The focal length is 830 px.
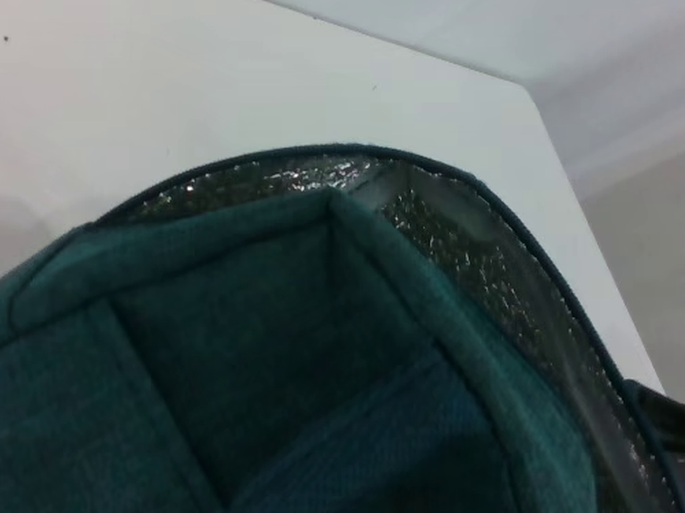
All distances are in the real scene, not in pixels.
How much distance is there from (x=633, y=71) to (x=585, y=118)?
14.0cm

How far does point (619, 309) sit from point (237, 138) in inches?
20.39

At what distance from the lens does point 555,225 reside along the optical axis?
0.798 metres

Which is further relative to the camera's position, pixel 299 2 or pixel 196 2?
pixel 299 2

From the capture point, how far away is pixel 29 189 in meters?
0.337

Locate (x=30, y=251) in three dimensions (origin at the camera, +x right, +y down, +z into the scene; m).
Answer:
(-0.123, -0.002, 0.327)

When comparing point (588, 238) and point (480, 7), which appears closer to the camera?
point (480, 7)

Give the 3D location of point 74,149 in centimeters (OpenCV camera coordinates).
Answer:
(-11.7, -4.7, 36.4)

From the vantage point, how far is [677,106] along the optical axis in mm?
1215

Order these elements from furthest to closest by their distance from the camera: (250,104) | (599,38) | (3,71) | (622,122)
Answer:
(622,122), (599,38), (250,104), (3,71)

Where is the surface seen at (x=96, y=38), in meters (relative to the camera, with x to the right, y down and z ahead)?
(-0.119, -0.105, 0.403)

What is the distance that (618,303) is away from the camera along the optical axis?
0.845 meters

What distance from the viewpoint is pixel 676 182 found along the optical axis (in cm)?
163.1

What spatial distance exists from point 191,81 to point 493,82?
43.6 cm

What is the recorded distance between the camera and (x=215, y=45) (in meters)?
0.478

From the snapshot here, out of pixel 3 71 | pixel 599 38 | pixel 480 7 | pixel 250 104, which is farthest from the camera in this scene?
pixel 599 38

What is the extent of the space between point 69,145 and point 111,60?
6.4 cm

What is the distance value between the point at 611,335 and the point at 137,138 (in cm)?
54.4

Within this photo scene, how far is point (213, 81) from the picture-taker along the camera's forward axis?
0.463 metres

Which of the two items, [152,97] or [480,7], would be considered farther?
[480,7]

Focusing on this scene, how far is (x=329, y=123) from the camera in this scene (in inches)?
21.45

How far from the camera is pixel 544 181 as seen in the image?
0.821 meters

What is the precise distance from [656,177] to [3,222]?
4.992ft
